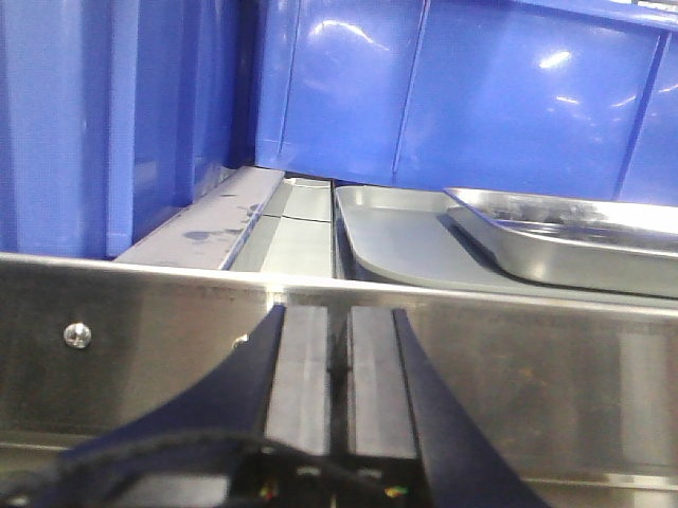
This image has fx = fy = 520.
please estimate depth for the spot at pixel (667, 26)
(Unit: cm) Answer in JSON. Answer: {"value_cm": 44.2}
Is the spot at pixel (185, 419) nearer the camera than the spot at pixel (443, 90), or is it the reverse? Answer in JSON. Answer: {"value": "spot at pixel (185, 419)"}
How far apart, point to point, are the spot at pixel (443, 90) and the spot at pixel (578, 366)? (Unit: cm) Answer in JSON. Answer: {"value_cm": 31.6}
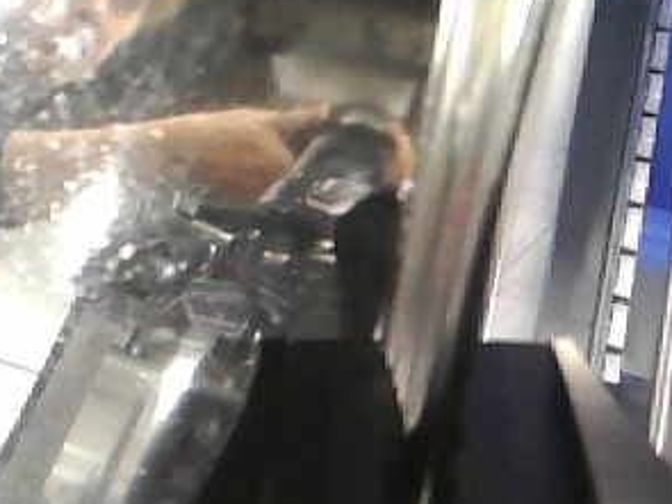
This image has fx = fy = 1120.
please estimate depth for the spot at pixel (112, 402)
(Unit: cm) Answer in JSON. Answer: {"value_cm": 31.0}
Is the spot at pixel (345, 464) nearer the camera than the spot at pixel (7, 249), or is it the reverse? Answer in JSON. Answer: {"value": "spot at pixel (345, 464)"}
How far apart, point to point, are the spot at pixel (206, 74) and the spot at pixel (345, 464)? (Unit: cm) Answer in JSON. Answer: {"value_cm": 17.6}
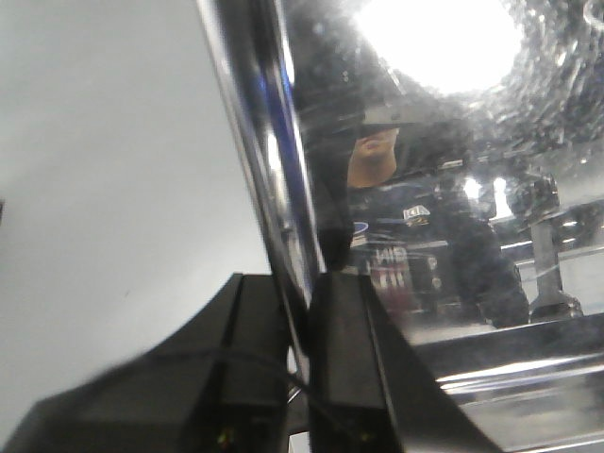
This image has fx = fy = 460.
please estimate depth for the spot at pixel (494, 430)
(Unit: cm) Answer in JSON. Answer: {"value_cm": 19.5}
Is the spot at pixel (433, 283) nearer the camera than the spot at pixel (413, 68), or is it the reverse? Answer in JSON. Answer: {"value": "spot at pixel (413, 68)"}
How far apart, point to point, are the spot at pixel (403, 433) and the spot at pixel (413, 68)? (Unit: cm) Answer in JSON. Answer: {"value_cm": 12.6}
